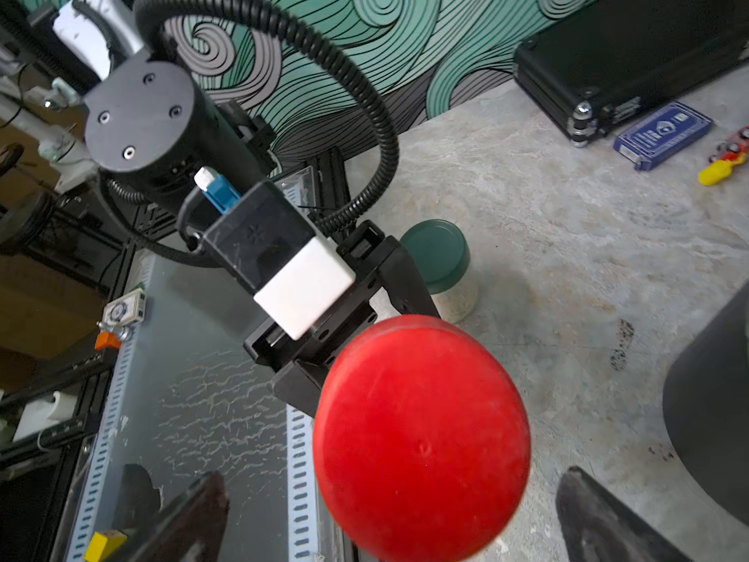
If the dark green lid located at (434, 242) and the red lid located at (421, 427) swapped places, would the dark green lid located at (434, 242) end up closer to the camera than it is now?
A: yes
B: no

A: yes

If the camera were focused on the red lid located at (421, 427), would switching to the dark green lid located at (434, 242) mean focusing nearer?
A: no
B: yes

A: no

